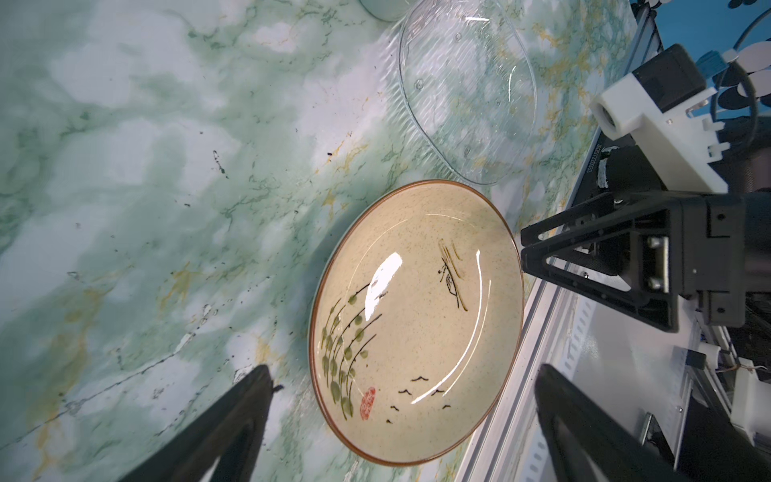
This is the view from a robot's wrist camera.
Camera distance of the beige plate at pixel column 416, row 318? Answer: 8.1 in
left or right of the jaws: the beige plate Answer: Right
